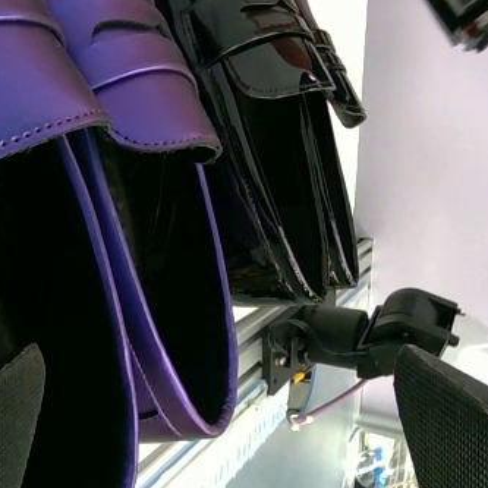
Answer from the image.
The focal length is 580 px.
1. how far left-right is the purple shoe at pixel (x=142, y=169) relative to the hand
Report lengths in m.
Roughly 0.04 m left.
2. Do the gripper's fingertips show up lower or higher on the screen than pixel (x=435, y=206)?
In the shot, the gripper's fingertips appear lower than pixel (x=435, y=206).
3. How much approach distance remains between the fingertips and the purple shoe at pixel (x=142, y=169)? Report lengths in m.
About 0.13 m, forward only.
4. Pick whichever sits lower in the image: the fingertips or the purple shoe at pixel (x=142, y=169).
The fingertips are lower in the image.
